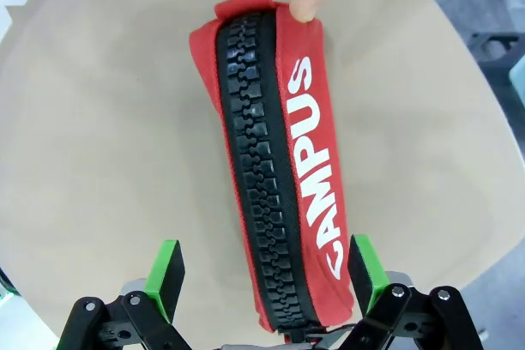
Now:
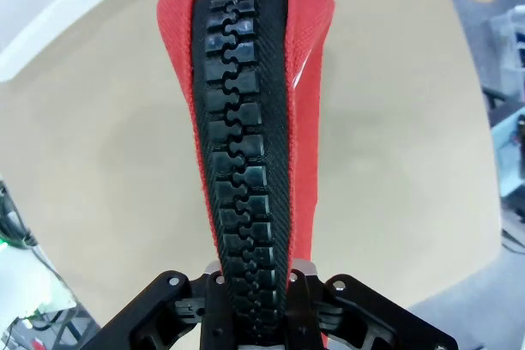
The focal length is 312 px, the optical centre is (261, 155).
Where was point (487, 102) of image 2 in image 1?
[500, 47]
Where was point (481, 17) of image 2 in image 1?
out of view
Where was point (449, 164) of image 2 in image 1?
[410, 99]
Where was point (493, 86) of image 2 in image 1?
[505, 28]
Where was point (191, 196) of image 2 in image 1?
[98, 213]
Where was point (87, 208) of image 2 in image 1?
[29, 242]
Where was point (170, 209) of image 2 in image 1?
[86, 231]
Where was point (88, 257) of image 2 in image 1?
[47, 292]
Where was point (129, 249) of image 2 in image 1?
[71, 279]
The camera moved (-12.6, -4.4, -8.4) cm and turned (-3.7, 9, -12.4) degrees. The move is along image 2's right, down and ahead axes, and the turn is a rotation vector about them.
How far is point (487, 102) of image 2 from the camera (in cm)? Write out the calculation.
Match in image 1: (500, 47)
Lens distortion: too large to triangulate
Depth by eye ≈ 103.6 cm
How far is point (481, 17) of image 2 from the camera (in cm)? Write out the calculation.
Match in image 1: out of view, so can't triangulate
Depth by eye ≈ 105.9 cm
